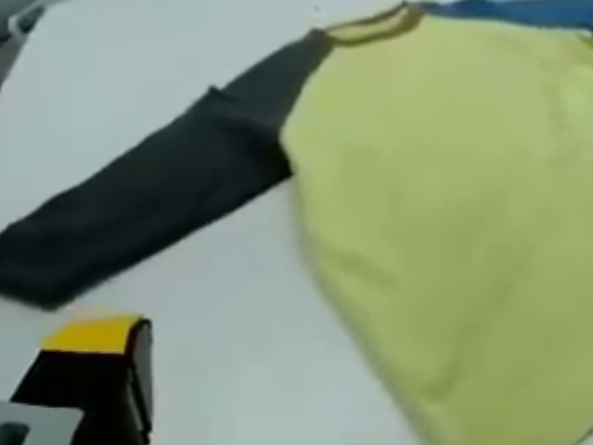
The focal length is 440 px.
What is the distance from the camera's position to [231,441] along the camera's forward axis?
196mm

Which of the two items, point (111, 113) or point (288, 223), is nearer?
point (288, 223)

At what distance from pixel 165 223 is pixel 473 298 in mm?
201

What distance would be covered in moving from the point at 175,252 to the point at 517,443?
0.732 ft

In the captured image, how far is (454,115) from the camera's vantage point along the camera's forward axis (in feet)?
1.041

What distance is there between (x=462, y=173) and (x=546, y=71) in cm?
15.6

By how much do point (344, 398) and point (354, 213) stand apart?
11.8cm

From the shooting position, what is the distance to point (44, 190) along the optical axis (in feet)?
1.178

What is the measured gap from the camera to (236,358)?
22.7cm

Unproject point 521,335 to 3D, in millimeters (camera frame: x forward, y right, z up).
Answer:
(196, 106, -62)

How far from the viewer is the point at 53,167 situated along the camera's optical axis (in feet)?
1.253

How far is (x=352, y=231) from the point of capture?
0.866ft

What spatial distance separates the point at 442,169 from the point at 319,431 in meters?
0.185

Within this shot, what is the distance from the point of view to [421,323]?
217 millimetres

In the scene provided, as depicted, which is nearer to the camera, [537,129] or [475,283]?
[475,283]

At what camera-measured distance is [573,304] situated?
0.197m

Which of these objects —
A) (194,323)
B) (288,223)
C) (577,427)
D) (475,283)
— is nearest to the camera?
(577,427)

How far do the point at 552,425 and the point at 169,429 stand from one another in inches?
7.07

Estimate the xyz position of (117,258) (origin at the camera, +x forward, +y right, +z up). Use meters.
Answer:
(0.283, -0.121, -0.030)

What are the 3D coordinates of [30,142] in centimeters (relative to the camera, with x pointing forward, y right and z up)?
(42.6, -30.1, 6.7)

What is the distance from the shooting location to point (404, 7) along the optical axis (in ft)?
1.510

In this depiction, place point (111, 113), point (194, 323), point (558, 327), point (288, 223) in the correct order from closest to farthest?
point (558, 327), point (194, 323), point (288, 223), point (111, 113)

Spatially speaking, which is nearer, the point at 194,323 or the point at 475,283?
the point at 475,283
